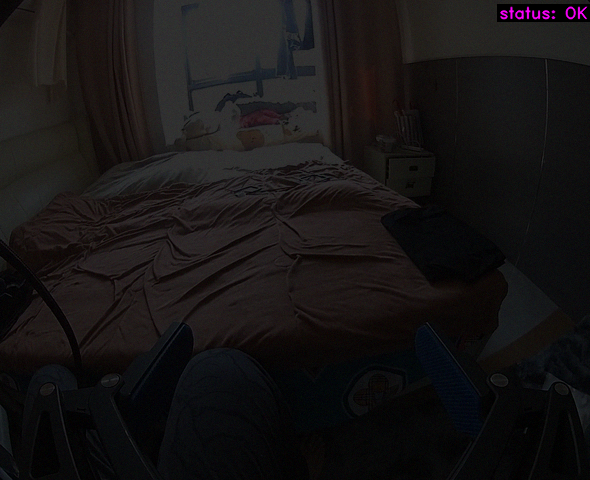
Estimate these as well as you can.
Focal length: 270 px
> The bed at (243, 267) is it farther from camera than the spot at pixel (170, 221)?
no
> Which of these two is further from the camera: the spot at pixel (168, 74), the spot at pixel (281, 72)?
spot at pixel (281, 72)
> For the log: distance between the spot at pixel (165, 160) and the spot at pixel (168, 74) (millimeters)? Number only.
651
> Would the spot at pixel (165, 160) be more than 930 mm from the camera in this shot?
yes
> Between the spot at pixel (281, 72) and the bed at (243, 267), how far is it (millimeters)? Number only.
1501
